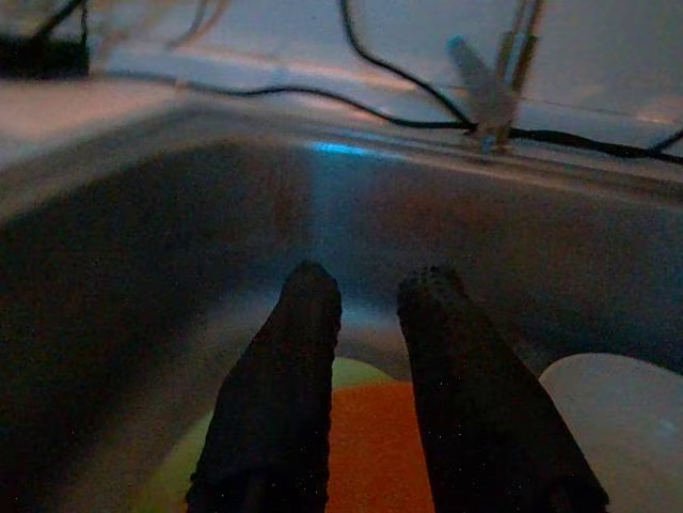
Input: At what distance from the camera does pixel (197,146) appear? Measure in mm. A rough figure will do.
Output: 325 mm
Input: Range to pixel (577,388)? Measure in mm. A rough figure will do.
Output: 316 mm
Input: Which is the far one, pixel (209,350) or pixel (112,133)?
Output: pixel (209,350)
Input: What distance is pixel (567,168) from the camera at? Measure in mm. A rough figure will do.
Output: 355 mm
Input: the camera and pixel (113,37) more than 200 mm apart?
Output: yes
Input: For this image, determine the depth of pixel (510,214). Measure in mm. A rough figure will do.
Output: 355 mm
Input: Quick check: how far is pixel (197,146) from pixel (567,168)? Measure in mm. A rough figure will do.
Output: 300 mm
